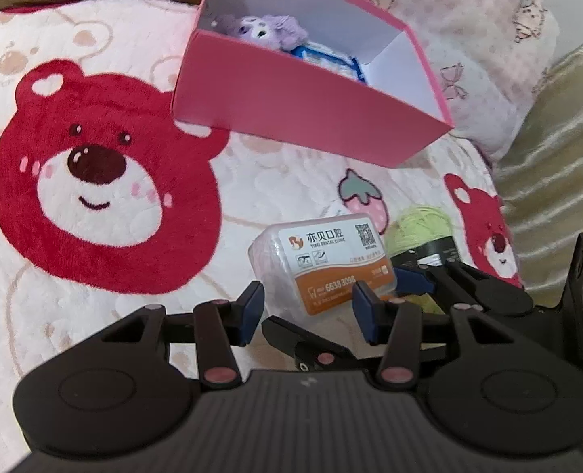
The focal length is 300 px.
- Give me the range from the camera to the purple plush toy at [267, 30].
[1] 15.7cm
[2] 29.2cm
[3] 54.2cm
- [2]
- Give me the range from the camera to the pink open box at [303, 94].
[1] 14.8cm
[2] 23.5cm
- [2]
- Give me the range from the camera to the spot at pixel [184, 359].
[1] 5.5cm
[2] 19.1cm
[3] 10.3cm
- [2]
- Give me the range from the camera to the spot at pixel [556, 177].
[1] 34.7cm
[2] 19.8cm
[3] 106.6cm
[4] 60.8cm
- [4]
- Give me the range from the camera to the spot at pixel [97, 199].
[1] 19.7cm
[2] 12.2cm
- [1]
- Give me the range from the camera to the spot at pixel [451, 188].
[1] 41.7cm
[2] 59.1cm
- [1]
